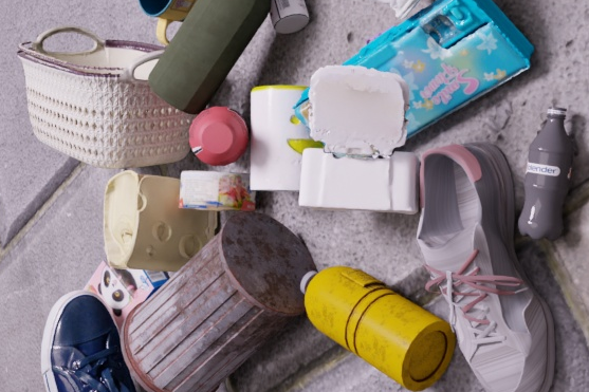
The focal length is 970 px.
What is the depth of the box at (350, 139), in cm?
86.4
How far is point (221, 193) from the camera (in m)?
1.06
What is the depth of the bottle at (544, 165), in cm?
80.1
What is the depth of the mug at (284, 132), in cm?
100.6
